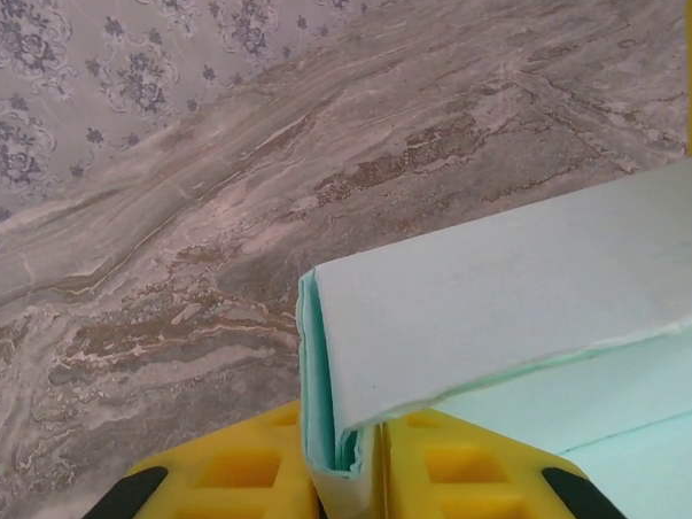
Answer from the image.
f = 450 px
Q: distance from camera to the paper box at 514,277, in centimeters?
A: 7.2 cm.
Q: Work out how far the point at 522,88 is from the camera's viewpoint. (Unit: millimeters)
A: 312 mm.
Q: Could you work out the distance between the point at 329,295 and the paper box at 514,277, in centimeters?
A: 3.1 cm.
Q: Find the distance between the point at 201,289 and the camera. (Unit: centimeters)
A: 24.2 cm.
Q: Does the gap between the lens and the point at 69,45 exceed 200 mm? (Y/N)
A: Y.
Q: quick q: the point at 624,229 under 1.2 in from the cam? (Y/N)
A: N.
